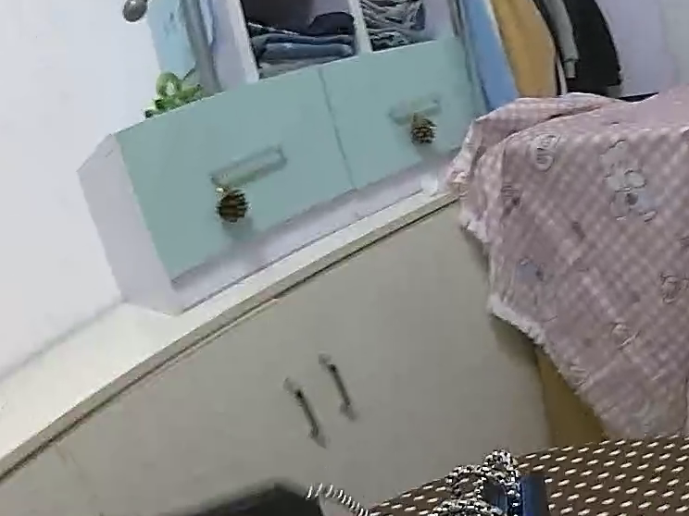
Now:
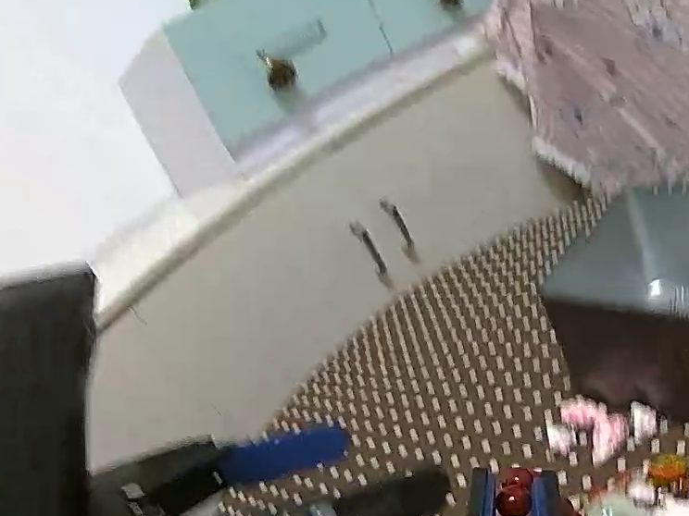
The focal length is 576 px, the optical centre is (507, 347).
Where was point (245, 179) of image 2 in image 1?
[187, 312]
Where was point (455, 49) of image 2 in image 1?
[420, 189]
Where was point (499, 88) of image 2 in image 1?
[460, 237]
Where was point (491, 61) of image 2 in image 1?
[455, 208]
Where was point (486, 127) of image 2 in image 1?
[441, 281]
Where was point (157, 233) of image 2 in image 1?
[93, 351]
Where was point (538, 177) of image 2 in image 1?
[491, 333]
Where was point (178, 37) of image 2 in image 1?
[130, 147]
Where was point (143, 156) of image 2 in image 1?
[93, 253]
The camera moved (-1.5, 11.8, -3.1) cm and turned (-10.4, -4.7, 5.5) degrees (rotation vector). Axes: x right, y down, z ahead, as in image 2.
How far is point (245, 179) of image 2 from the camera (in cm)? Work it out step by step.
Same point in image 1: (187, 312)
Lens distortion: too large to triangulate
Depth by eye ≈ 80.7 cm
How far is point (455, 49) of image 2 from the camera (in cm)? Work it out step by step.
Same point in image 1: (420, 189)
Lens distortion: too large to triangulate
Depth by eye ≈ 101.5 cm
